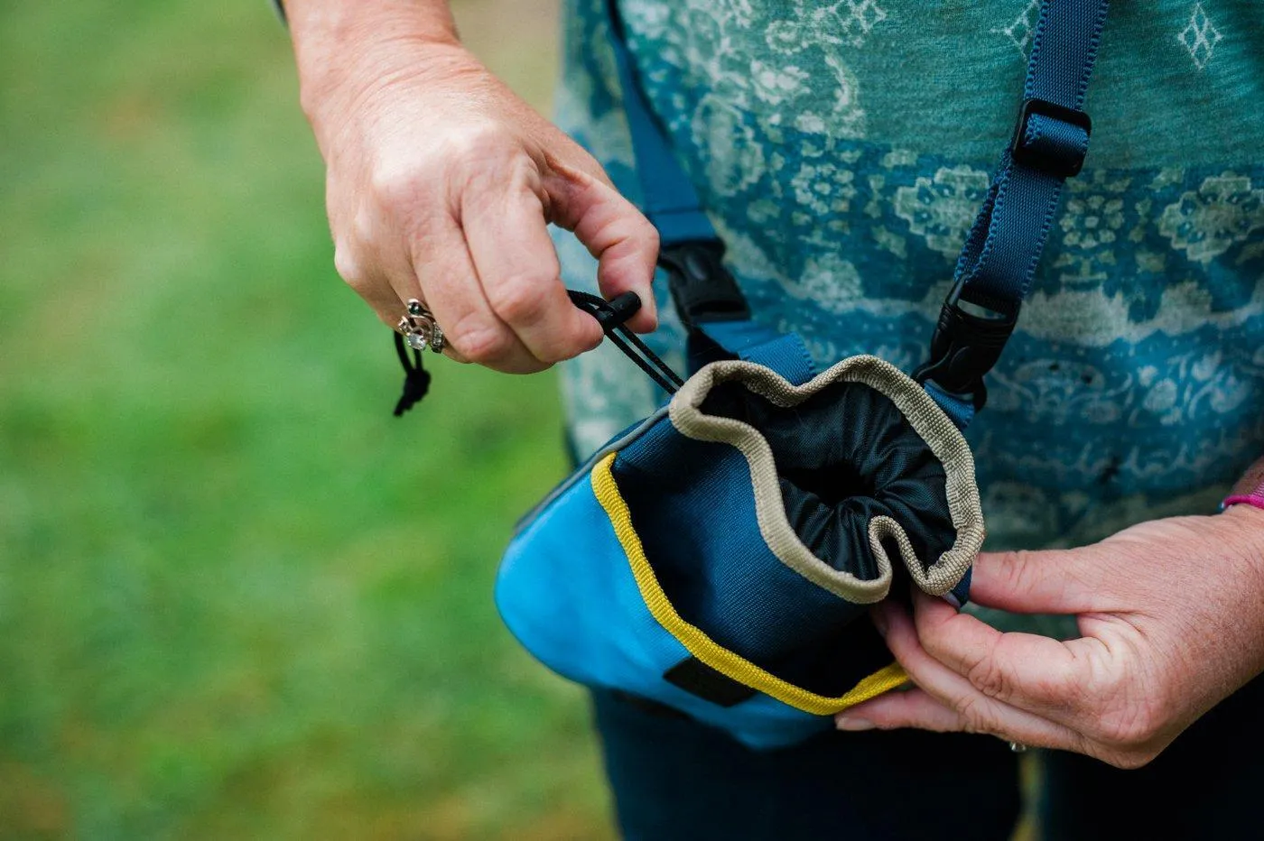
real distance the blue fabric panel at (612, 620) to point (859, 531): 4.1 inches
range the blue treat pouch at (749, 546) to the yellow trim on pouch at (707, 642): 1.6 inches
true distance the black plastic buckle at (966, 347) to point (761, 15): 5.4 inches
